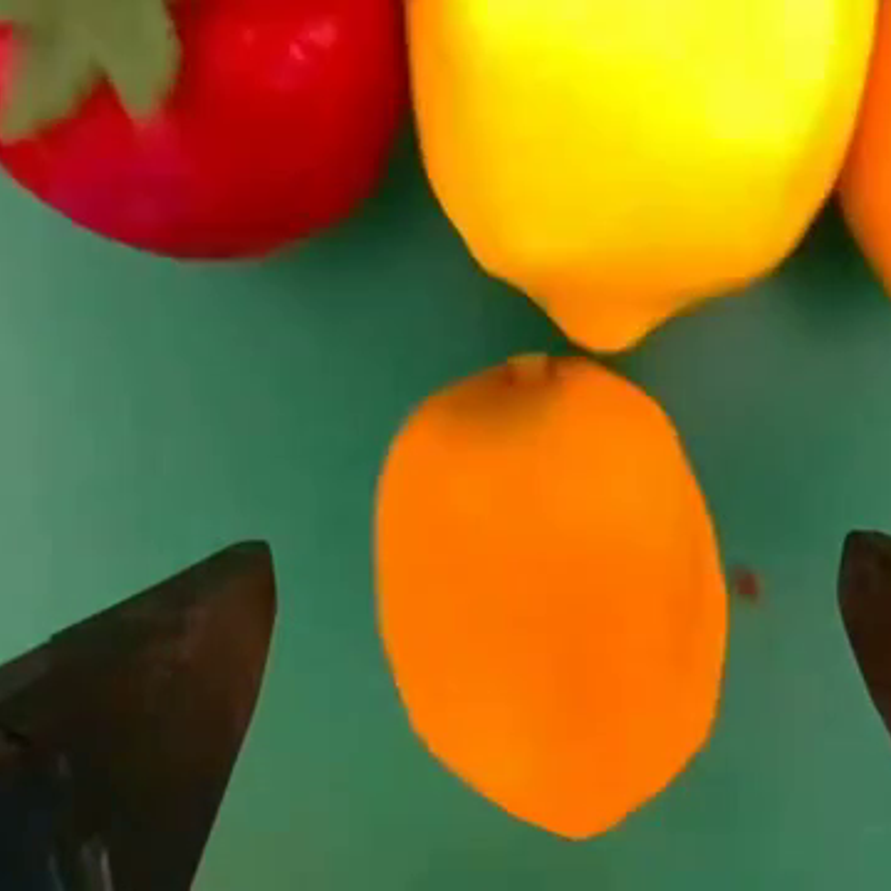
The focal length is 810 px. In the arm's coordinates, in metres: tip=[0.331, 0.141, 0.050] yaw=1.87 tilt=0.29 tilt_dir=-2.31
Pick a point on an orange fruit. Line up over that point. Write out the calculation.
Orange fruit: pixel (548, 590)
Where the gripper would land: (548, 564)
Offset right in the picture ≈ 0.000 m
Offset up in the picture ≈ -0.004 m
Picture right, in the arm's axes = (cos(yaw), sin(yaw)) = (cos(1.87), sin(1.87)) = (-0.295, 0.956)
Picture up, in the arm's axes = (-sin(yaw), cos(yaw)) = (-0.956, -0.295)
Move = offset right · picture right + offset up · picture up = 0.000 · (-0.295, 0.956) + (-0.004) · (-0.956, -0.295) = (0.004, 0.001) m
Target = tip + move = (0.331, 0.141) + (0.004, 0.001) = (0.335, 0.142) m
Distance to move = √(0.004² + 0.001²) = 0.004 m
Already lined up (within 0.02 m)? 0.004 < 0.02, so yes
